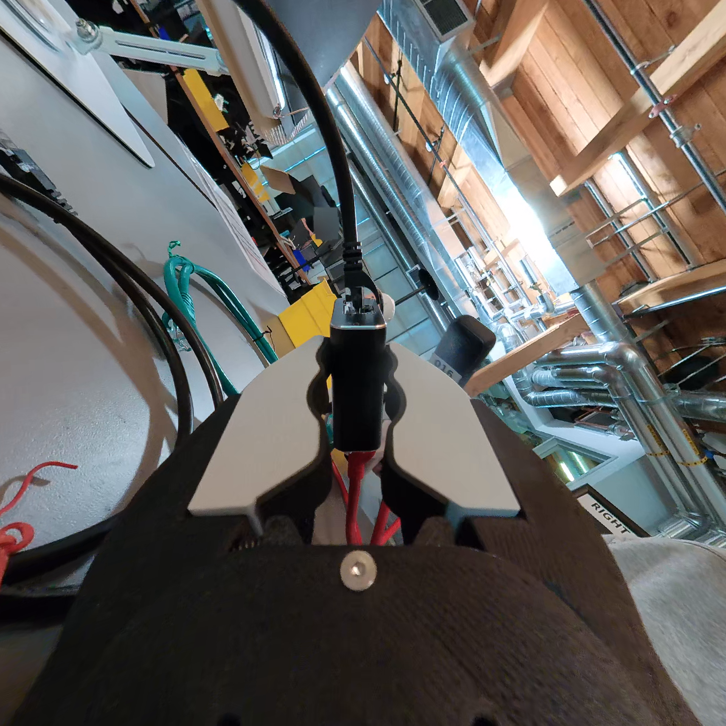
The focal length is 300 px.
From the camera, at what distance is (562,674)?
0.040 m

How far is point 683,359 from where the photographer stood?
112.91 inches

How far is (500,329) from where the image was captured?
421.6cm

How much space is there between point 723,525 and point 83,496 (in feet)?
12.098

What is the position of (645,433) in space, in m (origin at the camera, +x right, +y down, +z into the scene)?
(2.265, 0.569, 2.444)

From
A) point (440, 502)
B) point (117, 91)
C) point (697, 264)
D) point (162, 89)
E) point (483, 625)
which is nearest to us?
point (483, 625)

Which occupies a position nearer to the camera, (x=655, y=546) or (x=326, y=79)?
(x=655, y=546)

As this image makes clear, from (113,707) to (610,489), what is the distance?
143.89 inches

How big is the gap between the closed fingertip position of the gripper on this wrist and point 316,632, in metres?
0.112

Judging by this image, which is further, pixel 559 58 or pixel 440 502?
pixel 559 58

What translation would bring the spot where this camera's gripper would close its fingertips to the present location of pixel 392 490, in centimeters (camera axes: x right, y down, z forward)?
(0.9, 4.0, -7.0)

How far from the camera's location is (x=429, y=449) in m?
0.076

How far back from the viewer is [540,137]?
3059 mm

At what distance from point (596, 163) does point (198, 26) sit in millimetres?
3358

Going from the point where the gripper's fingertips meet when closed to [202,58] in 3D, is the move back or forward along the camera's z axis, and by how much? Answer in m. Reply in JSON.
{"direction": "forward", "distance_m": 0.138}

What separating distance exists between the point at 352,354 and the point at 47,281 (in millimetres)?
120

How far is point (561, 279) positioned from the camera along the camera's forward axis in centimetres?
259.6

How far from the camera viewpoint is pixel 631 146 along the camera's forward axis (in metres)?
2.398

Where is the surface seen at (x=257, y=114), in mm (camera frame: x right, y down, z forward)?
(-109, -255, 313)

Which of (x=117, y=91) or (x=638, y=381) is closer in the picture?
(x=117, y=91)

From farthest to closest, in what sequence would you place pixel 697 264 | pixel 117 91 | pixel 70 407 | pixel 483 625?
1. pixel 697 264
2. pixel 117 91
3. pixel 70 407
4. pixel 483 625

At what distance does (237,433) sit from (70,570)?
51 mm

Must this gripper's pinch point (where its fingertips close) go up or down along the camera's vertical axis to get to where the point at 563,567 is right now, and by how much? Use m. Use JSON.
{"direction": "down", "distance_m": 0.045}

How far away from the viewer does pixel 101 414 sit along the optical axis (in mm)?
107

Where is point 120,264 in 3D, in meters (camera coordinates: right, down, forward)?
(-0.112, -0.046, 0.141)

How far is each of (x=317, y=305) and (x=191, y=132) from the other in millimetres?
2334

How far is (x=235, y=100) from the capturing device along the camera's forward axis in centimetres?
218.9
